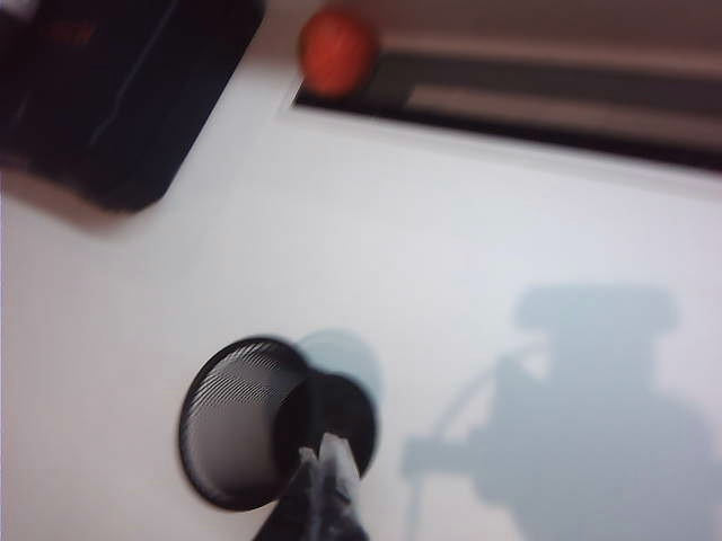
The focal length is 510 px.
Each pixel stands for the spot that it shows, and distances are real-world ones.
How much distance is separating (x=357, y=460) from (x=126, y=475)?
0.207m

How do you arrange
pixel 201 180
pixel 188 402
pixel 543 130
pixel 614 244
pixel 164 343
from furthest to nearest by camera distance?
pixel 201 180
pixel 164 343
pixel 543 130
pixel 614 244
pixel 188 402

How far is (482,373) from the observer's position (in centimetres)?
33.7

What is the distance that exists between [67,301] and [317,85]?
0.333m

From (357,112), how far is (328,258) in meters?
0.141

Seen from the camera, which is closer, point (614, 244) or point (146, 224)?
point (614, 244)

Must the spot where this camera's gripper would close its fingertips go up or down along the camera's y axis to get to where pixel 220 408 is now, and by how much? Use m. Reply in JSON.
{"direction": "down", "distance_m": 0.048}

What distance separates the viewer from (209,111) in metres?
0.537

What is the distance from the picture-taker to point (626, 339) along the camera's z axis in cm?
31.1

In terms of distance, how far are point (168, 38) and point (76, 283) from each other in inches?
10.23

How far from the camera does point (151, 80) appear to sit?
47.4cm

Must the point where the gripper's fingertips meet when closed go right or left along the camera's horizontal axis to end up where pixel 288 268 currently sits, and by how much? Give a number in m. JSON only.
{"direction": "left", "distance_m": 0.057}

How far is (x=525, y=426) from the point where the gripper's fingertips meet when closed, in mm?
251

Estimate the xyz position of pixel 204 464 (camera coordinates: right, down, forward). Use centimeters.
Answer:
(-9.1, 11.0, 28.8)

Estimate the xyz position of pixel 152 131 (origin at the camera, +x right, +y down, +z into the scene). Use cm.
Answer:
(-20.4, -13.1, 48.9)

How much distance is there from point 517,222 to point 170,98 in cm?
34.9

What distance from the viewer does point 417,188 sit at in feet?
1.335

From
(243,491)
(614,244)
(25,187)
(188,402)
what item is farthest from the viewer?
(25,187)

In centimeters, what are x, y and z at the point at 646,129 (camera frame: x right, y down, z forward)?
(19.1, -9.5, 35.2)

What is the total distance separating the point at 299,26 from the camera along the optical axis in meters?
0.536

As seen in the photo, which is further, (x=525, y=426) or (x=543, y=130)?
(x=543, y=130)

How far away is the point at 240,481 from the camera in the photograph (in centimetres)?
28.8

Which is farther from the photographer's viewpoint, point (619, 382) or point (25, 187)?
point (25, 187)

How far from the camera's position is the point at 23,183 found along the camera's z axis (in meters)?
0.637

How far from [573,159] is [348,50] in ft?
0.693

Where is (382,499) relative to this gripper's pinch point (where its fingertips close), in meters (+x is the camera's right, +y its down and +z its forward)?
(0.019, 0.112, 0.237)

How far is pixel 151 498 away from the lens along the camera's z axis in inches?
15.67
